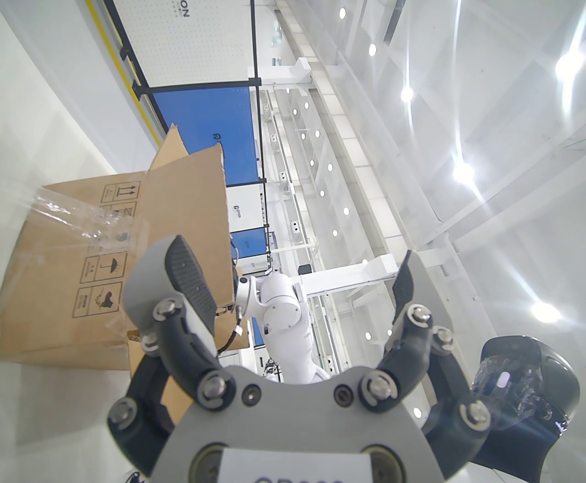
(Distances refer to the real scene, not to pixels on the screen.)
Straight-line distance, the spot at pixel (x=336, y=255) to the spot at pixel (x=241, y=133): five hundred thirty-six centimetres.
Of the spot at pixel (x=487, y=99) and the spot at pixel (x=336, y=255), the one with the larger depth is the spot at pixel (x=336, y=255).
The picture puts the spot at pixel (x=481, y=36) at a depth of three hundred two centimetres.
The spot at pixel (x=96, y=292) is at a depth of twenty-two centimetres.
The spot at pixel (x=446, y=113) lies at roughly three hundred ninety centimetres from the camera.
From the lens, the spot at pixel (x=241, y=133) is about two hundred fifty-seven centimetres away.
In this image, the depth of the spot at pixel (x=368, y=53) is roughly five hundred thirty-two centimetres.
